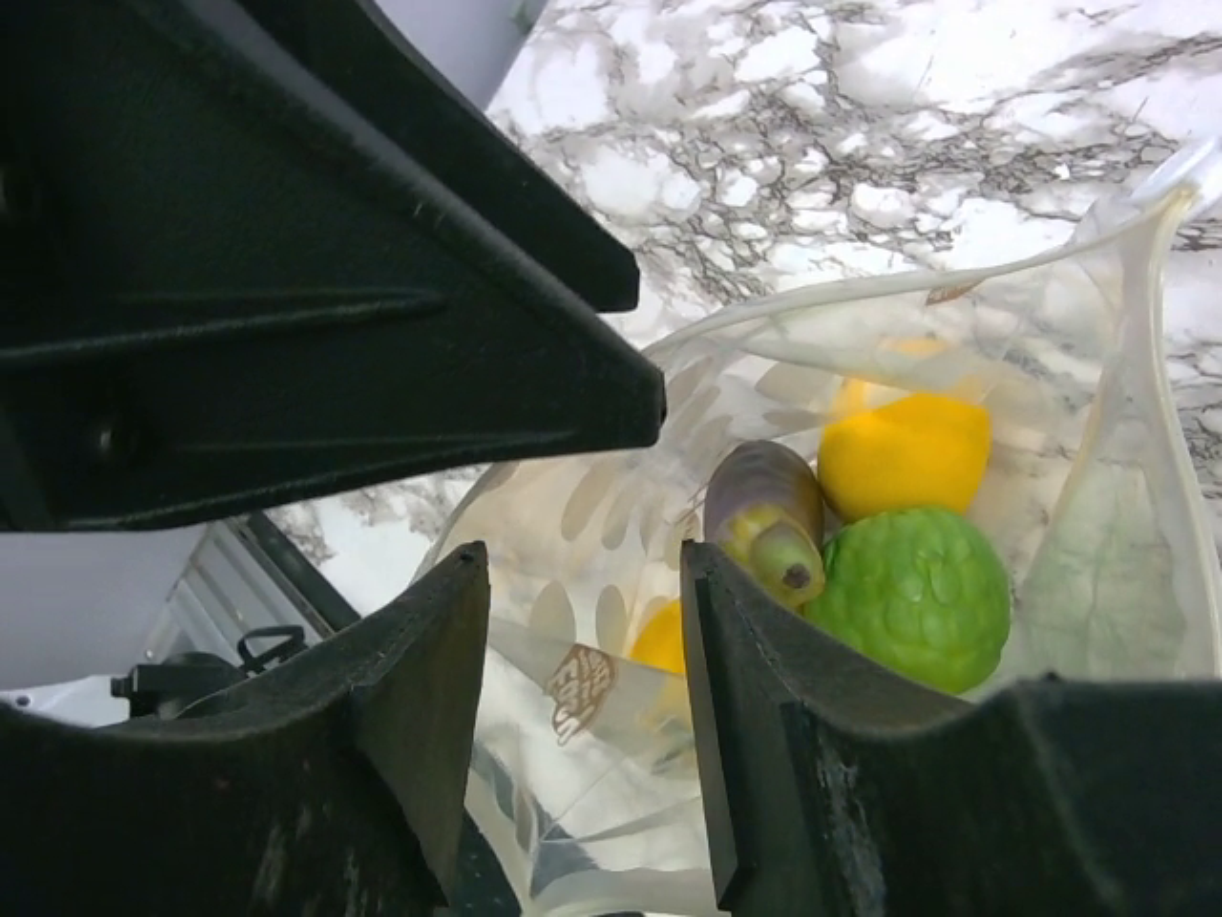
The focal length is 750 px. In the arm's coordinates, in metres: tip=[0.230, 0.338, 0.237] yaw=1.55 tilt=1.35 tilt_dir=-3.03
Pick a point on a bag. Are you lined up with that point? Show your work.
Bag: at (1089, 438)
Spot straight below the gripper: (587, 562)
Gap right in the image: about 0.098 m
Gap up in the image: about 0.091 m
Image right, in the arm's axes = (cos(yaw), sin(yaw)) = (cos(1.55), sin(1.55)) = (0.021, 1.000)
Image up, in the arm's axes = (-sin(yaw), cos(yaw)) = (-1.000, 0.021)
Move = gap right * image right + gap up * image up = 0.098 * (0.021, 1.000) + 0.091 * (-1.000, 0.021) = (-0.089, 0.100) m
Goal = tip + move = (0.230, 0.338) + (-0.089, 0.100) = (0.141, 0.438) m
Length of the move = sqrt((-0.089)^2 + 0.100^2) = 0.134 m
Lined up (within 0.02 m)? 0.134 >= 0.02, so no
